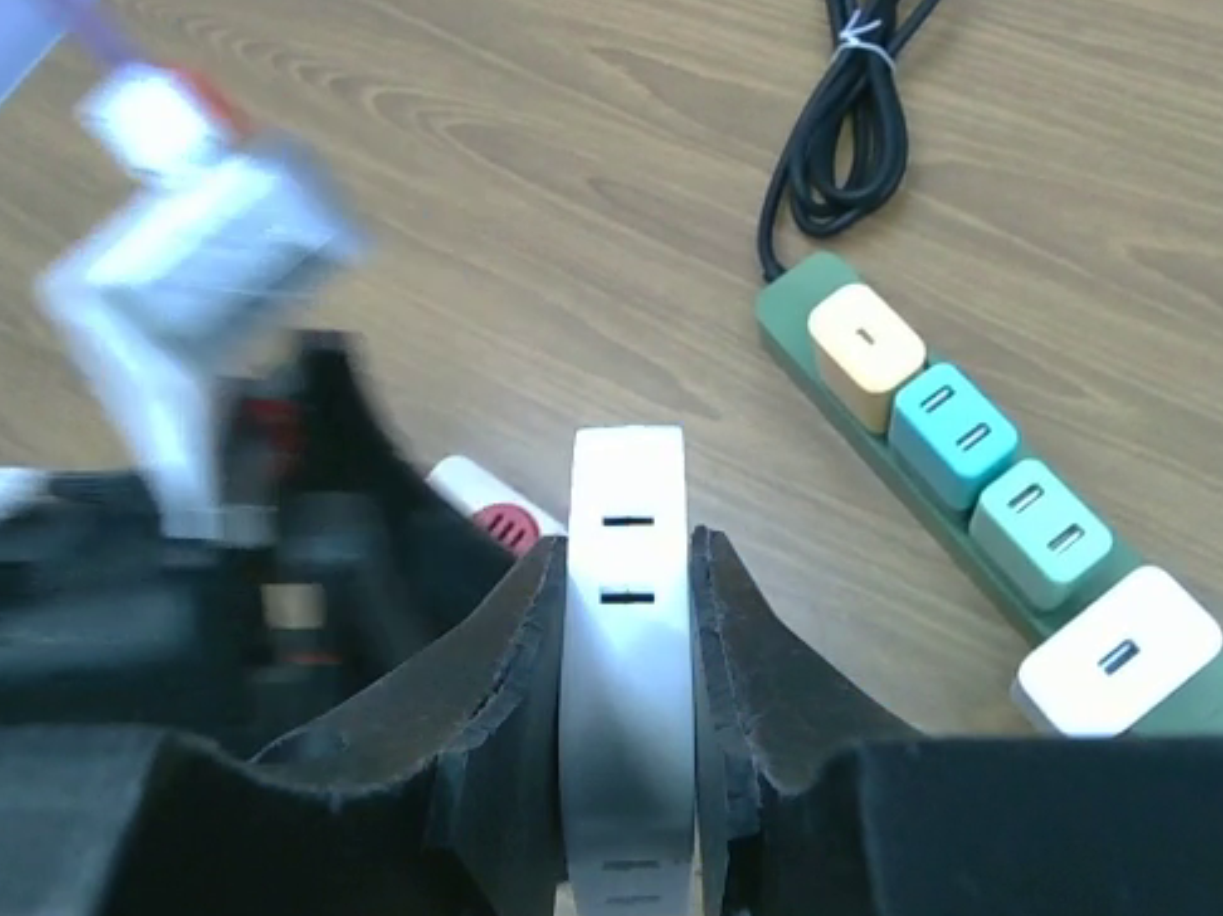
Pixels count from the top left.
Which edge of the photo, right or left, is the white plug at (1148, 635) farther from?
left

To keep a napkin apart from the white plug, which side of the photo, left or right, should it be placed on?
left

